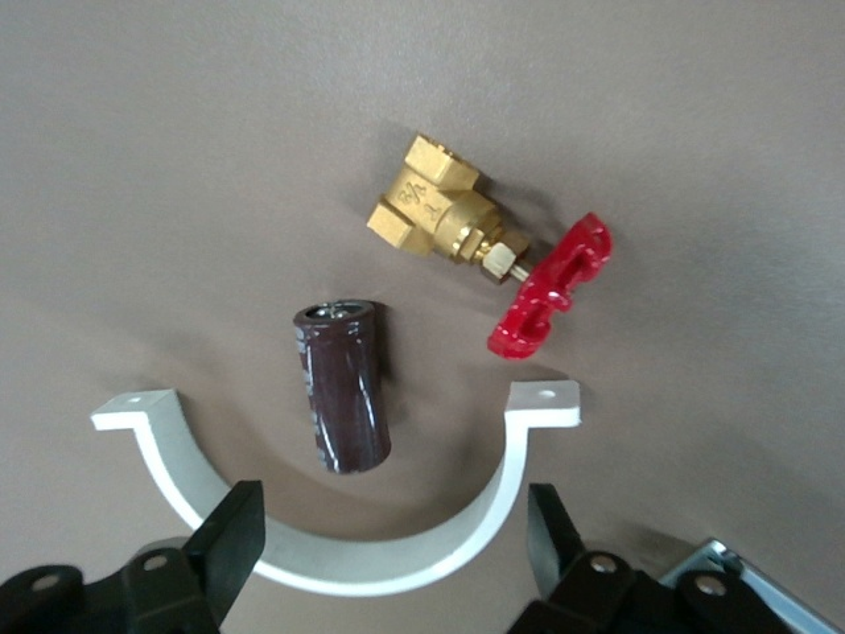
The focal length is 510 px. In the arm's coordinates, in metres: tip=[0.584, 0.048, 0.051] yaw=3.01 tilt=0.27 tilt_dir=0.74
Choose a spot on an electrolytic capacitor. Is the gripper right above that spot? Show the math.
Electrolytic capacitor: at (341, 383)
Where the gripper would land: (424, 432)
Offset right in the image ~ -0.026 m
Offset up in the image ~ 0.033 m
Image right, in the arm's axes = (cos(yaw), sin(yaw)) = (cos(3.01), sin(3.01)) = (-0.991, 0.131)
Image up, in the arm's axes = (-sin(yaw), cos(yaw)) = (-0.131, -0.991)
Move = offset right * image right + offset up * image up = -0.026 * (-0.991, 0.131) + 0.033 * (-0.131, -0.991) = (0.021, -0.036) m
Goal = tip + move = (0.584, 0.048) + (0.021, -0.036) = (0.605, 0.012) m
Length of the move = sqrt(0.021**2 + (-0.036)**2) = 0.042 m
Lined up (within 0.02 m)? 0.042 >= 0.02, so no
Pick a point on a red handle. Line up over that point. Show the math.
Red handle: at (538, 303)
Where the gripper would land: (424, 432)
Offset right in the image ~ 0.042 m
Offset up in the image ~ 0.070 m
Image right, in the arm's axes = (cos(yaw), sin(yaw)) = (cos(3.01), sin(3.01)) = (-0.991, 0.131)
Image up, in the arm's axes = (-sin(yaw), cos(yaw)) = (-0.131, -0.991)
Move = offset right * image right + offset up * image up = 0.042 * (-0.991, 0.131) + 0.070 * (-0.131, -0.991) = (-0.051, -0.064) m
Goal = tip + move = (0.584, 0.048) + (-0.051, -0.064) = (0.533, -0.016) m
Length of the move = sqrt((-0.051)**2 + (-0.064)**2) = 0.082 m
Lined up to begin with (within 0.02 m)? 0.082 >= 0.02, so no
